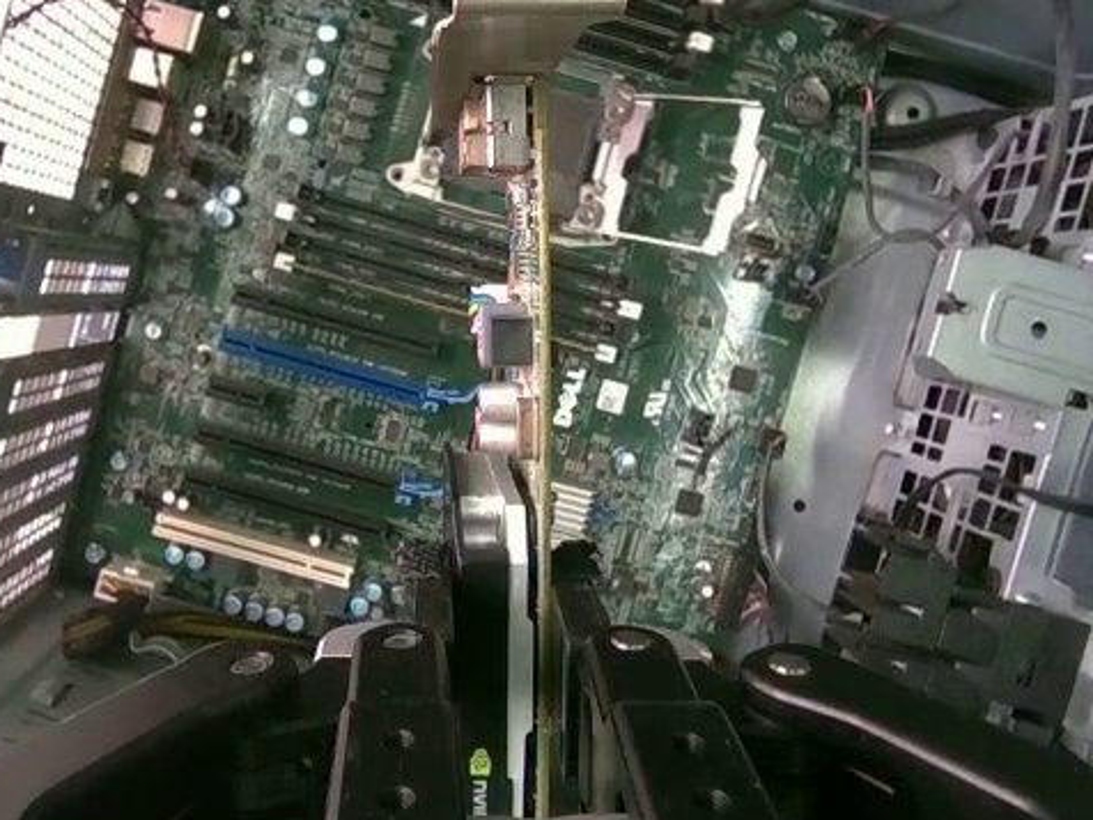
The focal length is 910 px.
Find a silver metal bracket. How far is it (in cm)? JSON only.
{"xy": [1025, 327], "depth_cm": 31.4}
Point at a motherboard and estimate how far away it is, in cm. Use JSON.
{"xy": [295, 380], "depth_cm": 38.9}
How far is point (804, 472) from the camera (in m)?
0.408
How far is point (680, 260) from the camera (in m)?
0.391
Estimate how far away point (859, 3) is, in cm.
37.9
